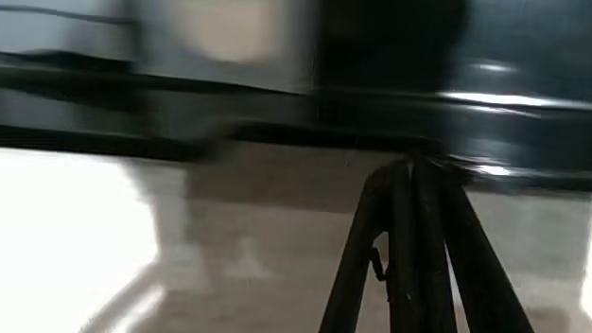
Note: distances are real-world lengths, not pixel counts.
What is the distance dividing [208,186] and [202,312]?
0.133 feet

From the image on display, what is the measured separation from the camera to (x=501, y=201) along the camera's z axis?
15.4 centimetres

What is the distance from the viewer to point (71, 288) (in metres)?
0.186

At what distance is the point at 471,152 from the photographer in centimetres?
13.9

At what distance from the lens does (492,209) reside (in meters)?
0.156

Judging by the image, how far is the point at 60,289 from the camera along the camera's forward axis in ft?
0.611

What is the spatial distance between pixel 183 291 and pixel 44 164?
0.169ft

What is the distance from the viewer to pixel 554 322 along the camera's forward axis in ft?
0.530

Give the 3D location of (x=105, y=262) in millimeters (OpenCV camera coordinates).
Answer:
(-54, 28, 181)

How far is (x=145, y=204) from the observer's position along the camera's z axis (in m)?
0.174

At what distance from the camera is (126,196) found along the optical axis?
6.86 inches

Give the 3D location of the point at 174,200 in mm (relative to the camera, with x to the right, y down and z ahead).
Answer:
(-33, 9, 172)

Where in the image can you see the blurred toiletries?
(217, 6)
